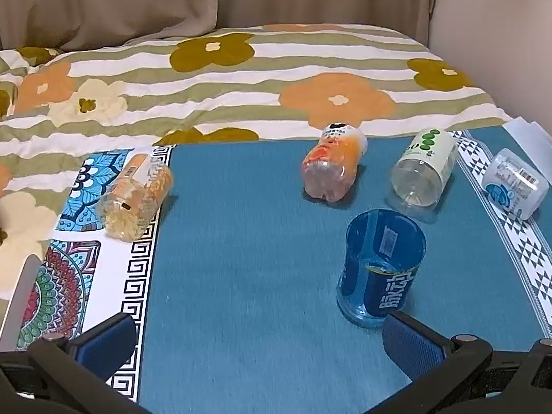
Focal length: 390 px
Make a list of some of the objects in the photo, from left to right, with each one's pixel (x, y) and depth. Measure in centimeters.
- clear plastic bottle: [135, 196]; 37.1 cm
- clear plastic bottle: [328, 171]; 39.3 cm
- clear plastic bottle: [419, 178]; 39.0 cm
- clear plastic bottle: [518, 188]; 37.4 cm

